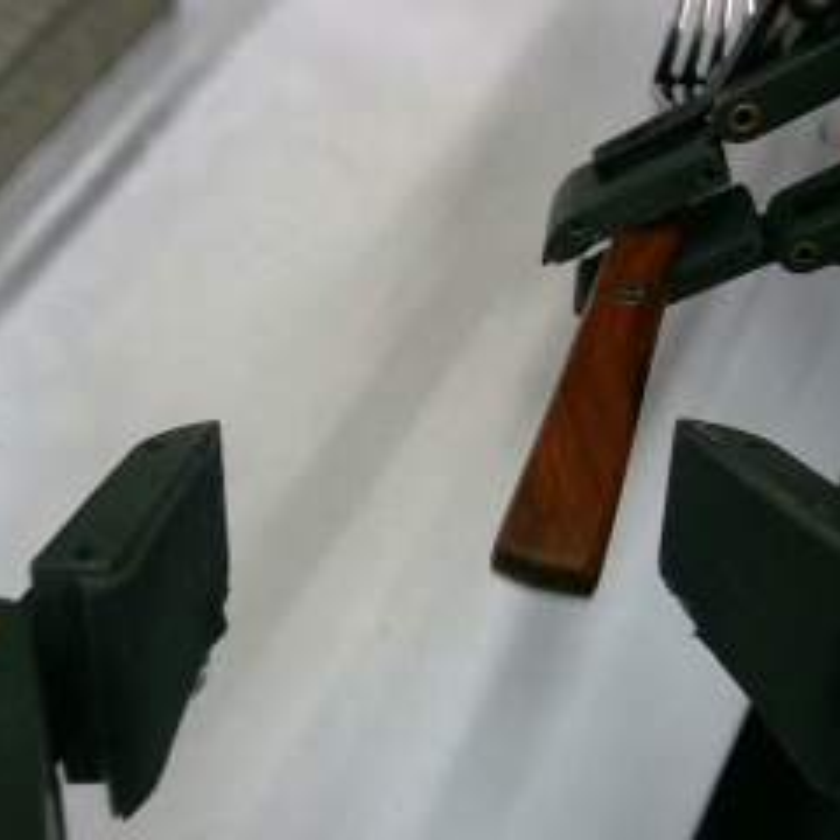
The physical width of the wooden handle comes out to 1.4 cm.
